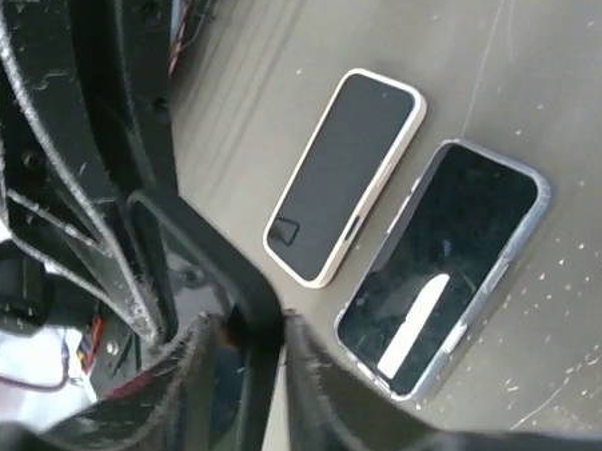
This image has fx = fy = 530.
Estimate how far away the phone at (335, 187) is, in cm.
36.9
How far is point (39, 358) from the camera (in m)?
0.728
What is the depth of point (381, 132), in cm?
34.7
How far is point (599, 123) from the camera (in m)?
0.262
